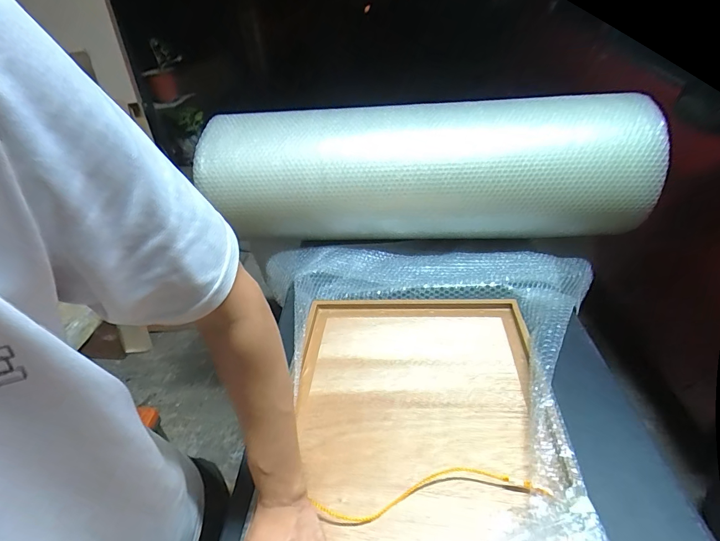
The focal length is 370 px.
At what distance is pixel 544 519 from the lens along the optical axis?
17.25 inches

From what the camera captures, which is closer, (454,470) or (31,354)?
(31,354)

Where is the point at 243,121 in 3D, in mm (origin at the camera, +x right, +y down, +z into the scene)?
(-278, -357, 893)

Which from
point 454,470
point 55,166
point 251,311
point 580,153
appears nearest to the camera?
point 55,166

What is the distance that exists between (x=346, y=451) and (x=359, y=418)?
5.4cm

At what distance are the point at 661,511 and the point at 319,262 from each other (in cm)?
69.1

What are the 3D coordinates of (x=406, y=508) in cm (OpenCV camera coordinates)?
(6.0, 30.3, 47.4)

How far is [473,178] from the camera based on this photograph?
788 mm

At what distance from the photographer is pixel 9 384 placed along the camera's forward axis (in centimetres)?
19.8

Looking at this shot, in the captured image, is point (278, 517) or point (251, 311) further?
point (278, 517)

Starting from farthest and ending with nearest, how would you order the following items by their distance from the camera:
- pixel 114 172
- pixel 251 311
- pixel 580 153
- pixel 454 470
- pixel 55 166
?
pixel 580 153 → pixel 454 470 → pixel 251 311 → pixel 114 172 → pixel 55 166

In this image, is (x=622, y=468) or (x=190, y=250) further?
(x=622, y=468)

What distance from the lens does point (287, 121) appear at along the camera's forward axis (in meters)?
0.882

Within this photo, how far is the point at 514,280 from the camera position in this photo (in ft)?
2.543

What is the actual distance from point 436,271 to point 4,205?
0.768 meters

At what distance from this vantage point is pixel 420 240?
0.957 meters

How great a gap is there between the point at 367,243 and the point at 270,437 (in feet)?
1.996

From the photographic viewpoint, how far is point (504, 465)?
503 mm

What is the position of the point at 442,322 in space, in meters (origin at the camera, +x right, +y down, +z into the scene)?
(0.163, 0.102, 0.731)

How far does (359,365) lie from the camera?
25.93 inches

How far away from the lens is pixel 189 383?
159.8cm

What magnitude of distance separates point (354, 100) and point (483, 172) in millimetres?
353

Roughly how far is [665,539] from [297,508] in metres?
0.439
